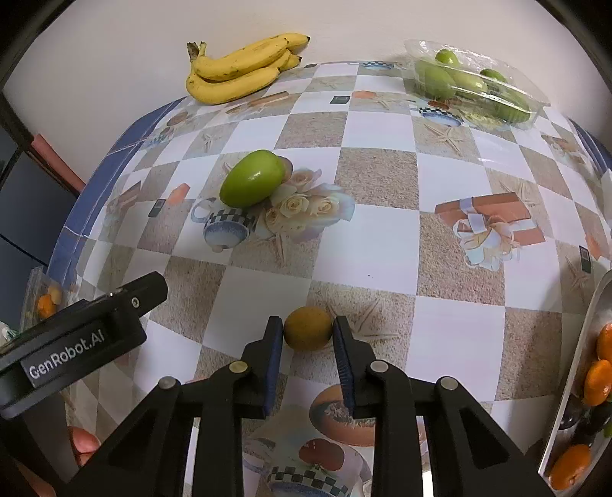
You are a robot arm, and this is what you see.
1. distance from camera to the glossy checkered tablecloth near 379,245, in millimeters? A rough figure will do. Reply in plain English.
147 millimeters.
2. Estimate the distance from the camera to the point at 311,361. Report lengths in millimeters. A rough figure will do. Reply in plain English.
Maybe 129 millimeters.
3. Calculate the distance from the point at 117,242 to the small round yellow-brown fruit near 308,329. Report lengths in millimeters. A rough figure will do. Reply in plain English.
roughly 268 millimeters
4. How far off is the point at 257,344 from the glossy checkered tablecloth near 379,245, in millimeters? A rough figure will do. Reply in plain English.
Somewhere around 99 millimeters.
